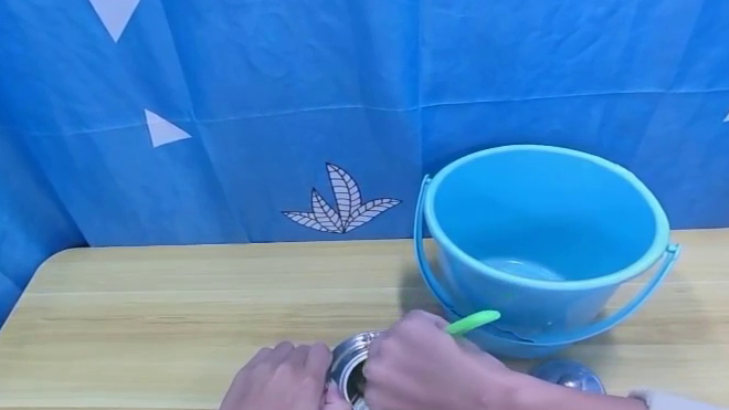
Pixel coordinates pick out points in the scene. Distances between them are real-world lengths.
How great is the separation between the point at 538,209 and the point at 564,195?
3.1 centimetres

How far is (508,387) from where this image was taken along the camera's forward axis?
312mm

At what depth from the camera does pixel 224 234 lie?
0.707 m

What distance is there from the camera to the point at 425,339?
1.130 ft

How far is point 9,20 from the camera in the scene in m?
0.491

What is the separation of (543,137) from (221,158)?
1.206 feet

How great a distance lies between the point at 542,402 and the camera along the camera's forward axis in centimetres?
30.4

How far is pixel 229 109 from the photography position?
1.845 ft

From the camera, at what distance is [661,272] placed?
449 millimetres

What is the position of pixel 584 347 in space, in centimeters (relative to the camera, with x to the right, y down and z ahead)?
(23.5, 17.0, 56.8)

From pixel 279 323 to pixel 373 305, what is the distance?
114 mm

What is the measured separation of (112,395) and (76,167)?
11.83 inches

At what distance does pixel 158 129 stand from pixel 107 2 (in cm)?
15.2

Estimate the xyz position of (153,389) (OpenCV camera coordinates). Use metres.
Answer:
(-0.234, 0.227, 0.551)

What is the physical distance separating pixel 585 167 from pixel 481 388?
0.335 metres

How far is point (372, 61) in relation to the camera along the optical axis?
1.732 ft

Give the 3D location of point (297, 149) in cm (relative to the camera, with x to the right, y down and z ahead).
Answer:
(-7.9, -7.1, 60.9)

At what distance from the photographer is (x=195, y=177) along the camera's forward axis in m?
0.640
